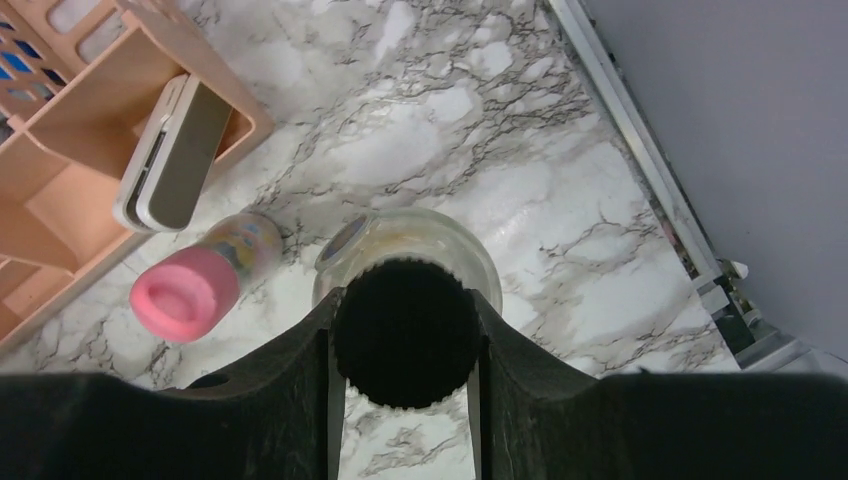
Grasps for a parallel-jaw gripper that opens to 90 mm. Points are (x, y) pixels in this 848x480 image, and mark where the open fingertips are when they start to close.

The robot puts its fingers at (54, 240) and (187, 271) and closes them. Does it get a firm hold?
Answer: No

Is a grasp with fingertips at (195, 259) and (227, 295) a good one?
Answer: No

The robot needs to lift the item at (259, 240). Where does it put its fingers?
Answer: [[157, 239], [240, 328]]

